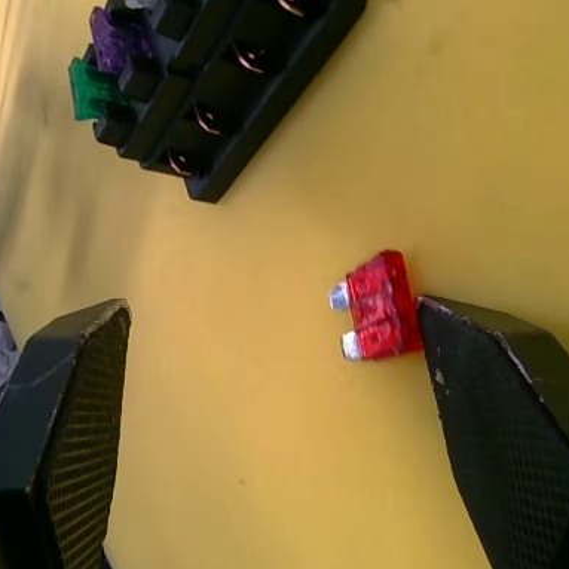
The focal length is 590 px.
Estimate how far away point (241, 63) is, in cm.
12.8
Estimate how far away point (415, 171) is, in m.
0.108
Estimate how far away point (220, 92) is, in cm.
13.7
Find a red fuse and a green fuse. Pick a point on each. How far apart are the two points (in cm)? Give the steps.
Red fuse: at (378, 306), depth ≈ 10.5 cm
Green fuse: at (92, 88), depth ≈ 14.2 cm
Offset across the image ≈ 7.8 cm
Depth offset = 14.2 − 10.5 = 3.7 cm
Total distance = √(offset across the image² + depth offset²) = √(7.8² + 3.7²) = 8.6 cm
